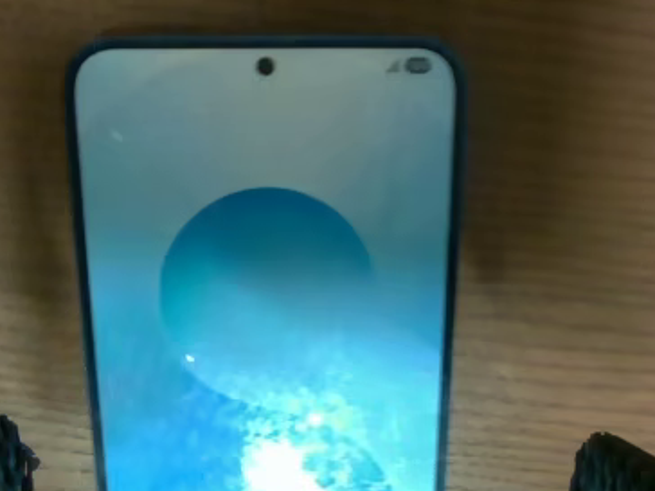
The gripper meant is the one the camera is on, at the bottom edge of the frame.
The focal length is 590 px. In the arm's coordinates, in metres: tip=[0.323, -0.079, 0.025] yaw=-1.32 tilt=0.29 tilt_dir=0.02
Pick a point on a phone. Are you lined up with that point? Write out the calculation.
Phone: at (269, 146)
Going straight down, the gripper lands at: (286, 404)
Offset right in the picture ≈ -0.003 m
Offset up in the picture ≈ 0.051 m
Picture right, in the arm's axes = (cos(yaw), sin(yaw)) = (cos(-1.32), sin(-1.32)) = (0.248, -0.969)
Picture up, in the arm's axes = (-sin(yaw), cos(yaw)) = (0.969, 0.248)
Move = offset right × picture right + offset up × picture up = -0.003 × (0.248, -0.969) + 0.051 × (0.969, 0.248) = (0.049, 0.016) m
Goal = tip + move = (0.323, -0.079) + (0.049, 0.016) = (0.372, -0.063) m
Length of the move = √(0.049² + 0.016²) = 0.052 m
Lined up (within 0.02 m)? 0.052 ≥ 0.02, so no
